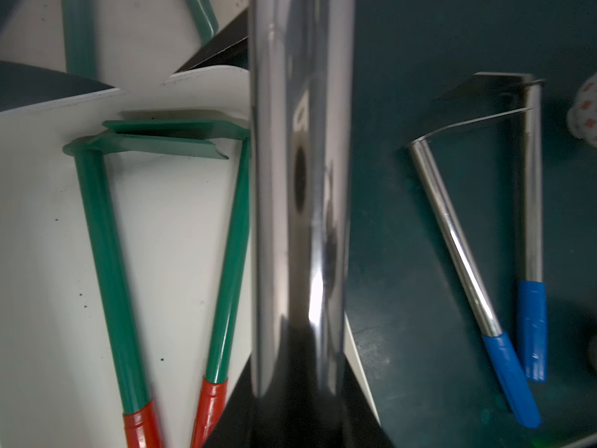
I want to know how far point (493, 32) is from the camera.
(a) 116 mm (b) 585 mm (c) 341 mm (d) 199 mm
c
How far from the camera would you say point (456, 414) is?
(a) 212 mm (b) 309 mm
b
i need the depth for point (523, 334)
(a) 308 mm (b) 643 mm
a
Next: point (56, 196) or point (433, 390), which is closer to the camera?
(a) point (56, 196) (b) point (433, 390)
a
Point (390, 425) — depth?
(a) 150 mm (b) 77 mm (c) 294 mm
c
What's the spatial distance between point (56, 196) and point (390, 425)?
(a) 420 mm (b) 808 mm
a
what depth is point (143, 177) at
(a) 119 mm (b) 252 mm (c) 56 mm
b
